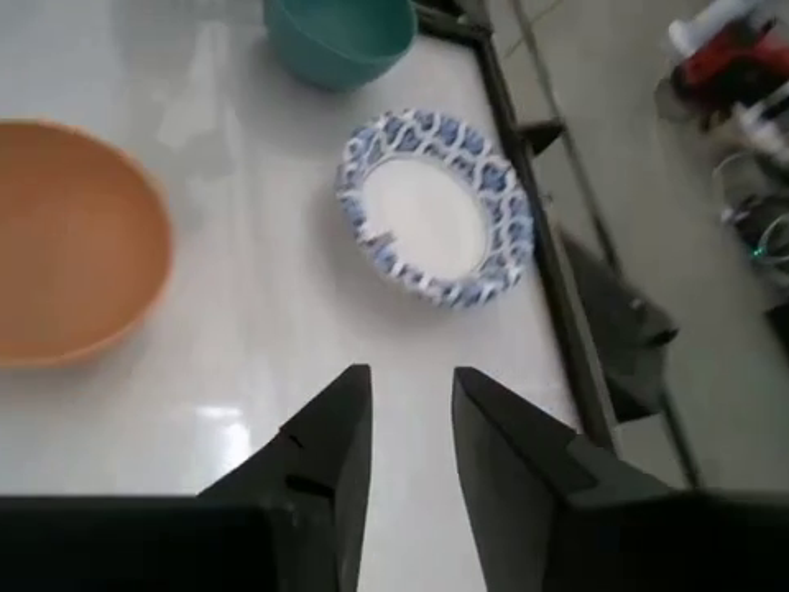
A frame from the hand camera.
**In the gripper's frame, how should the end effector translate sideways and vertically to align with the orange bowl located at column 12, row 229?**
left: 234 mm; down: 23 mm

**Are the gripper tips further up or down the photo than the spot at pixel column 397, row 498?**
up

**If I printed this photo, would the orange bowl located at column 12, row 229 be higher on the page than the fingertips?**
yes

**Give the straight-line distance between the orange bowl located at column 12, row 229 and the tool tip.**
332 mm

